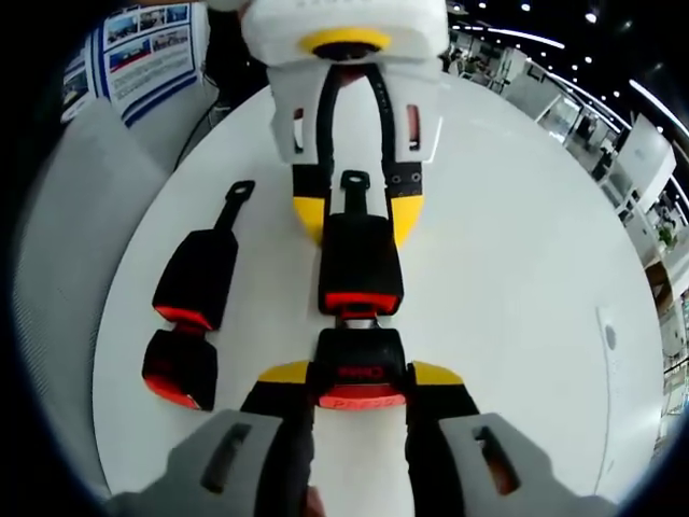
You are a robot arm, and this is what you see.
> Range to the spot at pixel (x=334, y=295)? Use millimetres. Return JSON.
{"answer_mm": 128}
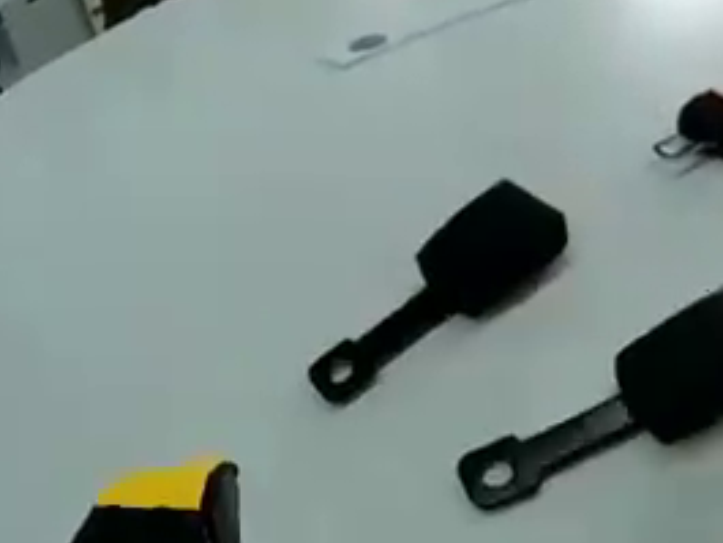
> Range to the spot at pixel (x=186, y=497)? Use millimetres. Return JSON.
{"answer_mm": 94}
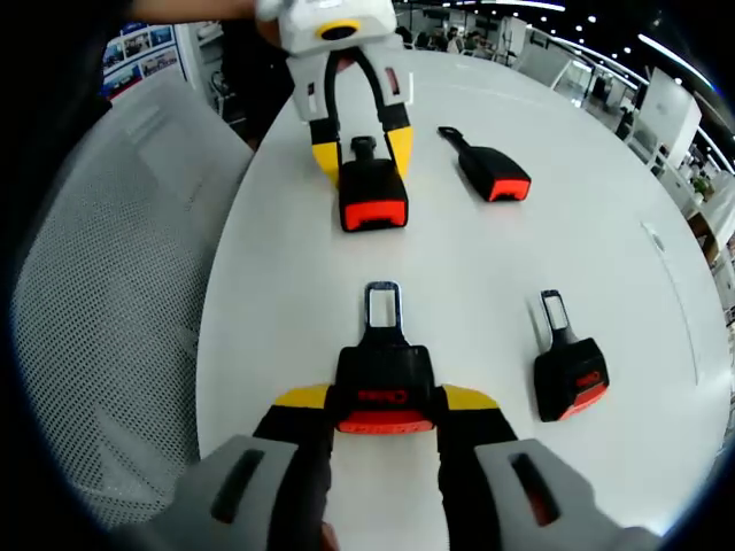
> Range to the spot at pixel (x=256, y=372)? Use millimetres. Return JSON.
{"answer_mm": 133}
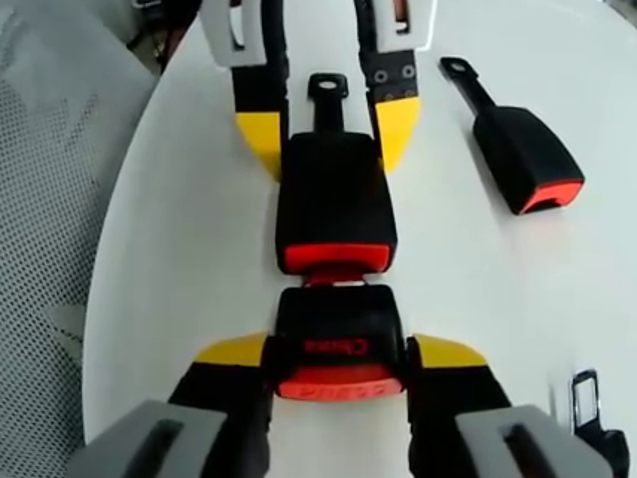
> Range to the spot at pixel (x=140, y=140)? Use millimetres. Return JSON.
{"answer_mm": 195}
